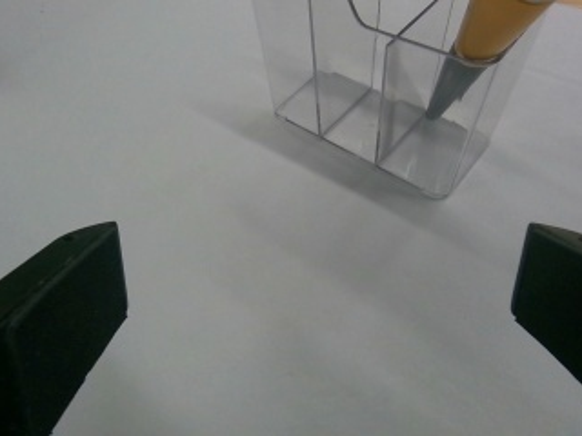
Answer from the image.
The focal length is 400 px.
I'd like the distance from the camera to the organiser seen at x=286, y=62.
The camera is 218 mm from the organiser seen at x=286, y=62.

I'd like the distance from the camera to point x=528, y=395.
The camera is 161 mm from point x=528, y=395.

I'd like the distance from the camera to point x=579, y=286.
The camera is 77 mm from point x=579, y=286.

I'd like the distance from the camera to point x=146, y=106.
The camera is 292 mm from point x=146, y=106.

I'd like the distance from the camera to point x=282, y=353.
The camera is 181 mm from point x=282, y=353.

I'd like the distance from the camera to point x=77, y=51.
The camera is 345 mm from point x=77, y=51.

